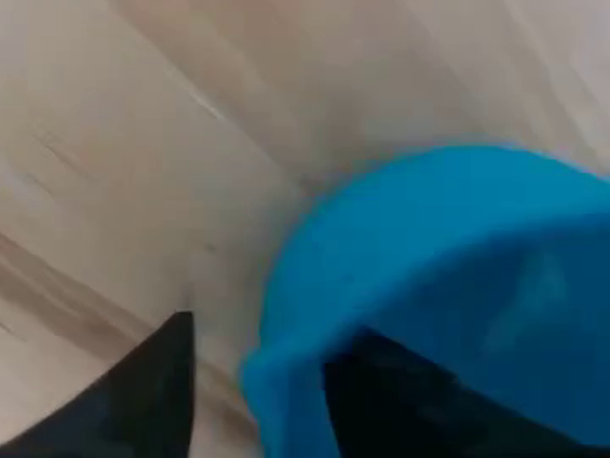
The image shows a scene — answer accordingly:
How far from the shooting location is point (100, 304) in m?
0.104

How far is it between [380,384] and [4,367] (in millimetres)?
77

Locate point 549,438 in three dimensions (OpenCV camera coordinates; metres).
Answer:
(0.027, 0.023, 0.066)

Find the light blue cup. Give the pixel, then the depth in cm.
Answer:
(488, 302), 12.0 cm

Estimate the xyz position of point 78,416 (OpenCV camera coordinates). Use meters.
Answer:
(-0.026, 0.022, 0.059)

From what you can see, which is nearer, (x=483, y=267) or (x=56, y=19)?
(x=56, y=19)

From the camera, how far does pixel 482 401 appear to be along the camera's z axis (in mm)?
74

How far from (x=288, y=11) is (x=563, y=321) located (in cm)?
8.4

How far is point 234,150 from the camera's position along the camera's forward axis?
0.318 feet

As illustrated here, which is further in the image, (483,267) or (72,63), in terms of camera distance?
(483,267)

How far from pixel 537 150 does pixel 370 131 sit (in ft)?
0.107

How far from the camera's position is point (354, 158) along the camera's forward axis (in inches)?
4.04

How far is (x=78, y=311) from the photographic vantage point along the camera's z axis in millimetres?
103

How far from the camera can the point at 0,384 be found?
106 mm

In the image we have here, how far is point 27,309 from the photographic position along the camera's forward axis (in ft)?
0.331

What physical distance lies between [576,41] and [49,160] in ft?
0.305

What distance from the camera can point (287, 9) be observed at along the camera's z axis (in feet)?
0.294

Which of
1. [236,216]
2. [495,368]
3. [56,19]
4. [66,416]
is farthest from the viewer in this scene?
[495,368]
